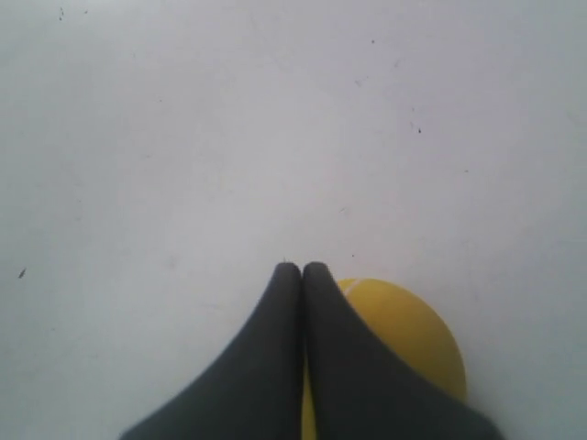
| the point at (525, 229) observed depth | 18.2cm |
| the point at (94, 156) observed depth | 23.2cm |
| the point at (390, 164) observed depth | 20.0cm |
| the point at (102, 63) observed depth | 25.4cm |
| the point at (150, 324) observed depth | 19.5cm |
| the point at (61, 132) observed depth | 24.2cm |
